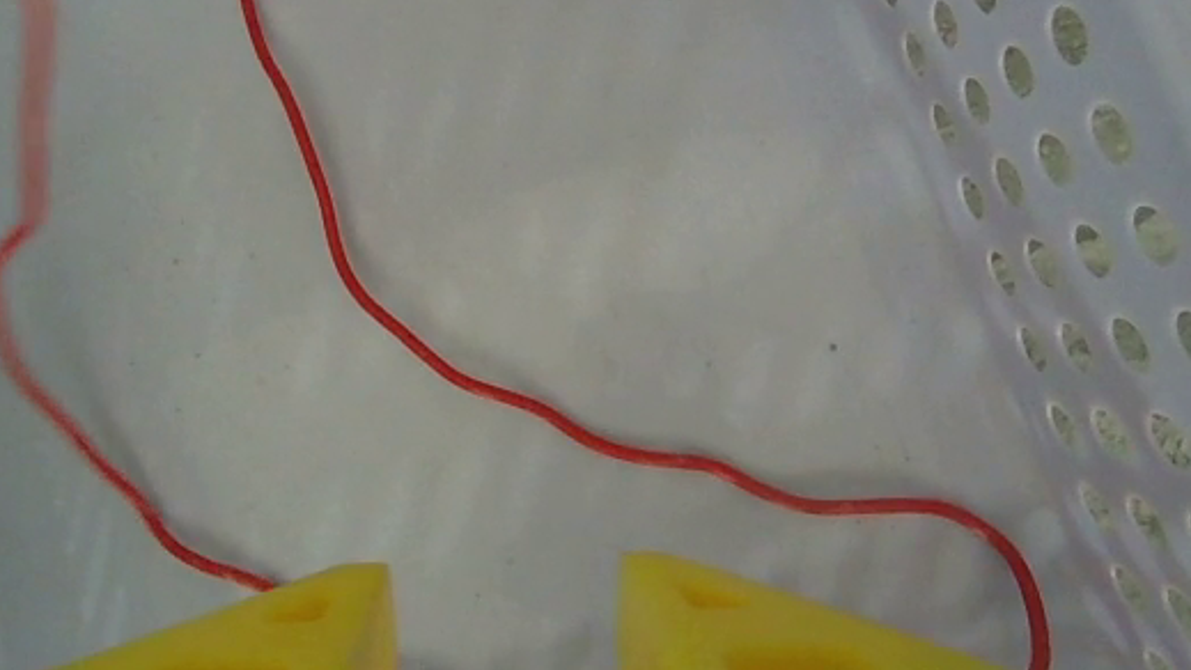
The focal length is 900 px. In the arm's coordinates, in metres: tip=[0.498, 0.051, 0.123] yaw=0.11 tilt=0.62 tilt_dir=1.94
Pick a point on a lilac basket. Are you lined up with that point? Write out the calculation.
Lilac basket: at (1045, 125)
Where the gripper would land, going straight down: (589, 499)
Gap right in the picture ≈ 0.075 m
Gap up in the picture ≈ 0.061 m
Picture right, in the arm's axes = (cos(yaw), sin(yaw)) = (cos(0.11), sin(0.11)) = (0.994, 0.110)
Picture up, in the arm's axes = (-sin(yaw), cos(yaw)) = (-0.110, 0.994)
Move = gap right × picture right + gap up × picture up = 0.075 × (0.994, 0.110) + 0.061 × (-0.110, 0.994) = (0.068, 0.069) m
Goal = tip + move = (0.498, 0.051) + (0.068, 0.069) = (0.566, 0.120) m
Length of the move = √(0.068² + 0.069²) = 0.097 m
Lined up (within 0.02 m)? 0.097 ≥ 0.02, so no
